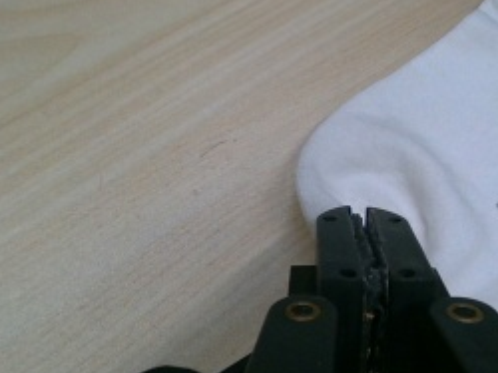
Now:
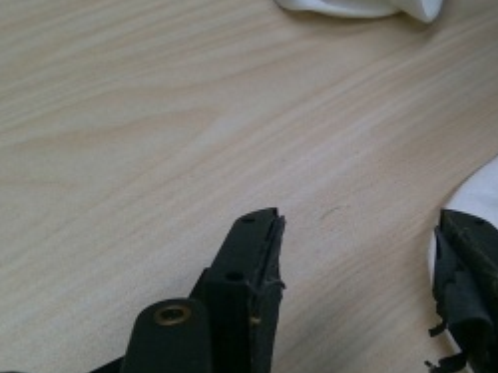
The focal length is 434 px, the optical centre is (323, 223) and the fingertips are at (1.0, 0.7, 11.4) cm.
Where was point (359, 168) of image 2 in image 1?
[251, 96]
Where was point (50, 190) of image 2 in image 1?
out of view
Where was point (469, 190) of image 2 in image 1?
[350, 109]
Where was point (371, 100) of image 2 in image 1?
[272, 19]
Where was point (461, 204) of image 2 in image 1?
[337, 123]
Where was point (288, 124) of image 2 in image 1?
[168, 49]
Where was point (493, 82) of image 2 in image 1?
out of view
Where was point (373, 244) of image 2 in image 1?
[261, 180]
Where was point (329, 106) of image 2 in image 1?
[221, 27]
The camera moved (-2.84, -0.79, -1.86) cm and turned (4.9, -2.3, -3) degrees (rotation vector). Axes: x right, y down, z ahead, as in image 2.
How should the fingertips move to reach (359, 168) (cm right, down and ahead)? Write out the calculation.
In image 1: (251, 96)
Lens distortion: small
Corrected for the turn = (251, 96) rotated by (-4.9, 2.3, 3) degrees = (276, 133)
Parallax in x = 276 - 359 = -83 px
Pixels from centre = 276 - 323 = -47 px
Depth = (focal length * move right - pixels from centre * move ahead) / parallax = (434 * (-2.84) - (-47) * (-1.86)) / (-83) = (-1232.56 - 87.42) / (-83) = -1319.98 / (-83) = 15.9 cm
Right of the camera = (x - centre x) * depth / focal length = (359 - 323) * 15.9 / 434 = 1.3 cm
Down from the camera = (y - centre y) * depth / focal length = (168 - 223) * 15.9 / 434 = -2.0 cm
From the fingertips = (right, down, depth) - fingertips = (1.3, -2.0, 15.9) - (1.0, 0.7, 11.4) = (0.3, -2.7, 4.5) cm
Would the fingertips close on that exact spot? no
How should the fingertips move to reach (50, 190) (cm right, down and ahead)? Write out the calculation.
In image 1: out of view, so can't triangulate
Depth ≈ 13.7 cm
Right of the camera = (x - centre x) * depth / focal length = (50 - 323) * 13.7 / 434 = -8.6 cm
Down from the camera = (y - centre y) * depth / focal length = (190 - 223) * 13.7 / 434 = -1.0 cm
From the fingertips = (right, down, depth) - fingertips = (-8.6, -1.0, 13.7) - (1.0, 0.7, 11.4) = (-9.6, -1.7, 2.3) cm
Would the fingertips close on that exact spot? no
